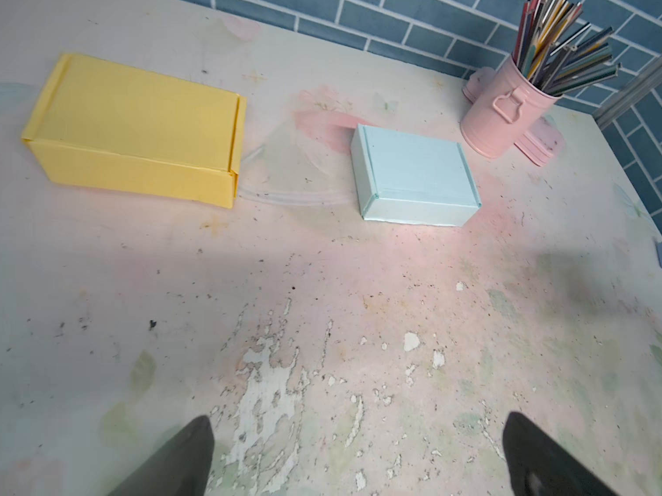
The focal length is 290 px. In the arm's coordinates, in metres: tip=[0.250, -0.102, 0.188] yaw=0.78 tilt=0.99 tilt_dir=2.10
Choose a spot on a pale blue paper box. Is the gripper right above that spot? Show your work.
Pale blue paper box: pixel (415, 184)
Going straight down, the gripper lands at: (276, 425)
Error right in the picture ≈ 0.132 m
Error up in the picture ≈ 0.238 m
Picture right, in the arm's axes = (cos(yaw), sin(yaw)) = (cos(0.78), sin(0.78)) = (0.711, 0.703)
Picture up, in the arm's axes = (-sin(yaw), cos(yaw)) = (-0.703, 0.711)
Move = error right × picture right + error up × picture up = 0.132 × (0.711, 0.703) + 0.238 × (-0.703, 0.711) = (-0.073, 0.262) m
Goal = tip + move = (0.250, -0.102) + (-0.073, 0.262) = (0.177, 0.160) m
Length of the move = √((-0.073)² + 0.262²) = 0.272 m
Lined up (within 0.02 m)? 0.272 ≥ 0.02, so no
